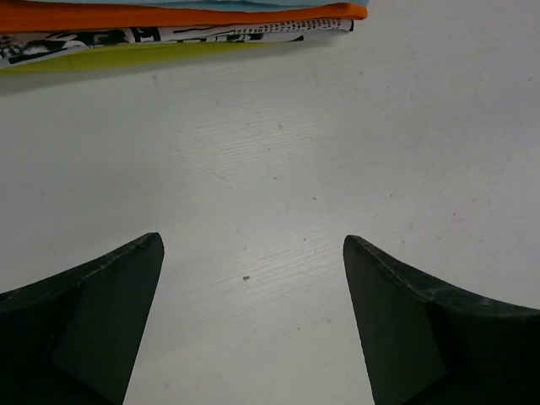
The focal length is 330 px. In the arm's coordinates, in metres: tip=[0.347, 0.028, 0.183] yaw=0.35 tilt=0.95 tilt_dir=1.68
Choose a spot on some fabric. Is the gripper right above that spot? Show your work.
Fabric: at (21, 16)
Going straight down, the gripper lands at: (203, 227)
Error right in the picture ~ -0.118 m
Error up in the picture ~ 0.128 m
Picture right, in the arm's axes = (cos(yaw), sin(yaw)) = (cos(0.35), sin(0.35)) = (0.939, 0.343)
Picture up, in the arm's axes = (-sin(yaw), cos(yaw)) = (-0.343, 0.939)
Move = error right * picture right + error up * picture up = -0.118 * (0.939, 0.343) + 0.128 * (-0.343, 0.939) = (-0.155, 0.080) m
Goal = tip + move = (0.347, 0.028) + (-0.155, 0.080) = (0.192, 0.108) m
Distance to move = sqrt((-0.155)**2 + 0.080**2) = 0.174 m
Lined up (within 0.02 m)? 0.174 >= 0.02, so no
